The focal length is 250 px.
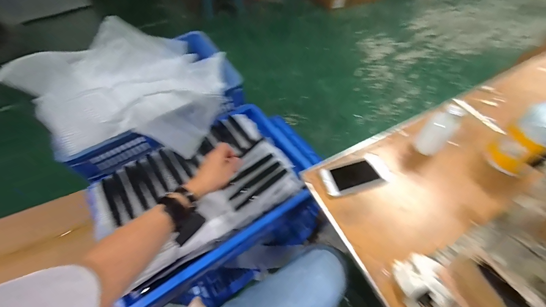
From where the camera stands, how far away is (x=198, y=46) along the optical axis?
3.603ft

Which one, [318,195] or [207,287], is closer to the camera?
[318,195]

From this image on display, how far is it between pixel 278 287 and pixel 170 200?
0.286 meters

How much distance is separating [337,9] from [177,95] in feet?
7.935

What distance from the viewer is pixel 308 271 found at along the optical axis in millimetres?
526

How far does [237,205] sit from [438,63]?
6.354 feet

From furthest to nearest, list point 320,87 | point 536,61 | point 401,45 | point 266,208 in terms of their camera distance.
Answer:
point 401,45 > point 320,87 > point 536,61 > point 266,208

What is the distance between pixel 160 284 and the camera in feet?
1.921

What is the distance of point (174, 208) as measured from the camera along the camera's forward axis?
471 millimetres

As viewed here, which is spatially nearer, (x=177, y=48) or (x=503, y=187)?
(x=503, y=187)

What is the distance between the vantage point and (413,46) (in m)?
2.070

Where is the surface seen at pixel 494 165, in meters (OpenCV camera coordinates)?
(0.553, 0.030, 0.612)

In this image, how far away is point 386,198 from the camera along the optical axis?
0.582 m

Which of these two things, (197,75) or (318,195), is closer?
(318,195)

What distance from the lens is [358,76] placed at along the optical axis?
177.8cm

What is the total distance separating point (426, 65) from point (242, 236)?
1987 mm

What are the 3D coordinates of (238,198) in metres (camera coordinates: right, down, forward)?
(-0.093, 0.122, 0.658)

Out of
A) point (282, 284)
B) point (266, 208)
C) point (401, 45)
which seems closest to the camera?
point (282, 284)

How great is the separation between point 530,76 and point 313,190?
87.7 cm

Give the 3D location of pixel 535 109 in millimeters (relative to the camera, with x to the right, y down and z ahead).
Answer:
(547, -91, 512)

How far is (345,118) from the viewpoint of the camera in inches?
63.34

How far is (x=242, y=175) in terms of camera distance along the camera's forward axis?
0.695 meters

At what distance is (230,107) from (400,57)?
5.710 feet
